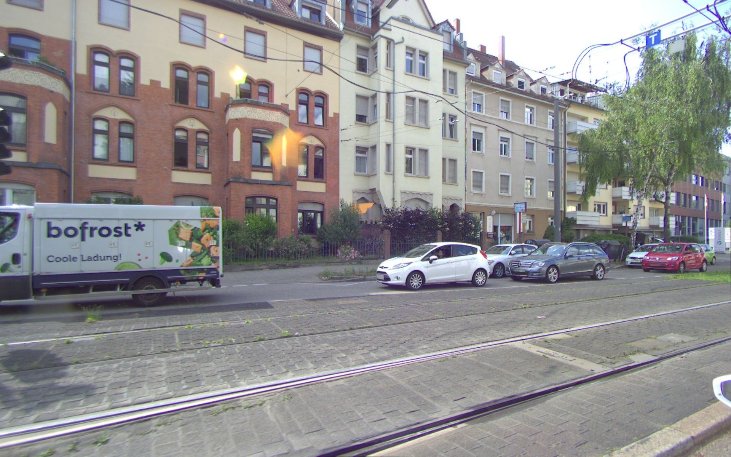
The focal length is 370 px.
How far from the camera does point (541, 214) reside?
3551 cm

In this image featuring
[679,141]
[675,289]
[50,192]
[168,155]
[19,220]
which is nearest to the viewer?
[19,220]

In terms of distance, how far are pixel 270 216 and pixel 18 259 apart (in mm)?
12379

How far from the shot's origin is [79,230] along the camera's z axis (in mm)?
7965

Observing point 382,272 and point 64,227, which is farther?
point 382,272

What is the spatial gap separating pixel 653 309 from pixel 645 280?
5461 mm

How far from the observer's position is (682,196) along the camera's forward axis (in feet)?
242

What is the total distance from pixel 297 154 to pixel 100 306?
22.0 m

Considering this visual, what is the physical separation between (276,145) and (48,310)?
48.5 ft

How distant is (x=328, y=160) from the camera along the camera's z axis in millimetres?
24991

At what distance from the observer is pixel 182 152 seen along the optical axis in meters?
25.3

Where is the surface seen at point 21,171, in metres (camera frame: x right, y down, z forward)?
(-14.82, -2.45, 16.02)

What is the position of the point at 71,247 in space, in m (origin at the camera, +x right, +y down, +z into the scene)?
(-6.29, 0.33, 7.94)

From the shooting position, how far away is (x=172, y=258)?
8.71 m

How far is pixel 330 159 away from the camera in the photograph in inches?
988

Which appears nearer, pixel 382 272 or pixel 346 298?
pixel 346 298

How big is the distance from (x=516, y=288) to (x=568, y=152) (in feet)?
105

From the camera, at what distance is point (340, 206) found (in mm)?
21828

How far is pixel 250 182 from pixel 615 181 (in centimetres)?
3870

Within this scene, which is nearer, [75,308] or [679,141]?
[75,308]

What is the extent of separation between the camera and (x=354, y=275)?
585 inches

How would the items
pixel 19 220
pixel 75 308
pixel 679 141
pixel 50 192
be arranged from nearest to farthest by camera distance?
pixel 19 220 < pixel 75 308 < pixel 50 192 < pixel 679 141

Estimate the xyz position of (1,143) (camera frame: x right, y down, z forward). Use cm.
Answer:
(-620, -143, 633)
